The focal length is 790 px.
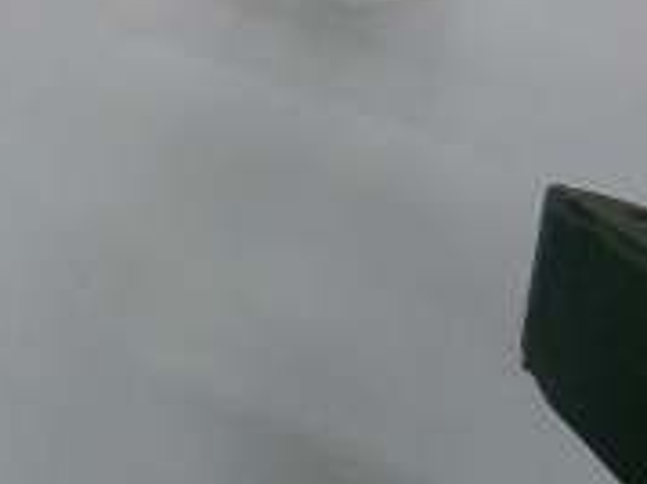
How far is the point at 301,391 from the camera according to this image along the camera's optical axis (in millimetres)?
151

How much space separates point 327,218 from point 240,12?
0.066 metres

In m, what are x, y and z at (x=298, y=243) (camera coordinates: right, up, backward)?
(-0.006, 0.000, -0.167)

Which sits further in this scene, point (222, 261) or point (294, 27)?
point (294, 27)

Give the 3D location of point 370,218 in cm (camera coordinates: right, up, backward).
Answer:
(0.9, 0.5, -17.2)

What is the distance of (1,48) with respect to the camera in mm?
186

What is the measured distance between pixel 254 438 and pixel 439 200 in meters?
0.066

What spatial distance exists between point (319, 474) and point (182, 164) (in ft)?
0.237

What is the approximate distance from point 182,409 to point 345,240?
0.049m

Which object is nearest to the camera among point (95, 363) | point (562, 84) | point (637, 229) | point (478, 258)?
point (637, 229)

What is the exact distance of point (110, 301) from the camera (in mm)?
155

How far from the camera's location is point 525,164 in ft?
0.607

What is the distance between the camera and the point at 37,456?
5.41 inches

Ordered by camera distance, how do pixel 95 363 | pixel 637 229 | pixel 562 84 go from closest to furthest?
pixel 637 229
pixel 95 363
pixel 562 84

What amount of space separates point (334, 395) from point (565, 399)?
6.1cm

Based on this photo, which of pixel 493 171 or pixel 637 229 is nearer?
pixel 637 229

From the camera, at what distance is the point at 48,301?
0.153 meters

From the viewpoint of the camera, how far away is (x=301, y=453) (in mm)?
145

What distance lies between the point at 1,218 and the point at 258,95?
67 mm

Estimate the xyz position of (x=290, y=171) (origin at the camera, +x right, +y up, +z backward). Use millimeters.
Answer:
(-8, 16, -176)

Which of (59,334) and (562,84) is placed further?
(562,84)

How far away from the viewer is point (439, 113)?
0.622 feet

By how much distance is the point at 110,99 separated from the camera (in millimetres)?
181
